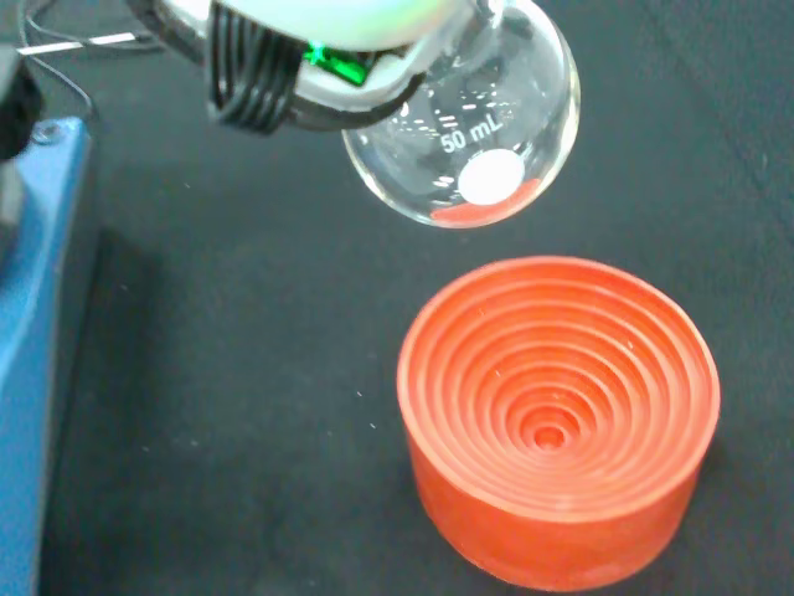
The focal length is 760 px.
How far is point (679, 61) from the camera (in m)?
0.424
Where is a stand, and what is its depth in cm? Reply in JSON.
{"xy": [558, 424], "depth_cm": 26.7}
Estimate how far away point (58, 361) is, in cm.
27.6
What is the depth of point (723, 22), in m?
0.446
